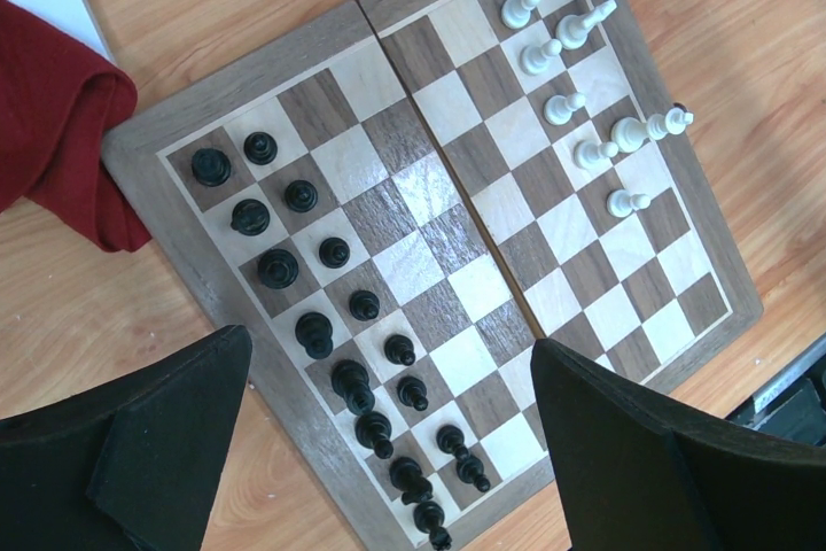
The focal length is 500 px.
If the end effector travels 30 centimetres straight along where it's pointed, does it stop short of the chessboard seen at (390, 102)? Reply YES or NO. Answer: NO
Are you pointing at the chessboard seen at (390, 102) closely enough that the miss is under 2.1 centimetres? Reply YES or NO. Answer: YES
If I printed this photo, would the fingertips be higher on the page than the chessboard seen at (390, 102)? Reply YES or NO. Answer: NO
